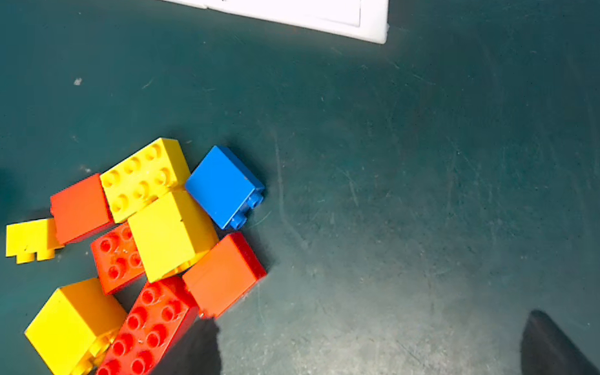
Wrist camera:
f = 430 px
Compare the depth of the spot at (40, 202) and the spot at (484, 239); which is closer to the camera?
spot at (484, 239)
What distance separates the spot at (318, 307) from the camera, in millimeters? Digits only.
282
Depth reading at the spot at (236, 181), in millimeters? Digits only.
286
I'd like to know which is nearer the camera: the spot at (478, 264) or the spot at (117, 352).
spot at (478, 264)
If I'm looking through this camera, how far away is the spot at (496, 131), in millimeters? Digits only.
251
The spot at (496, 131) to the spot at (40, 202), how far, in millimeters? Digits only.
322
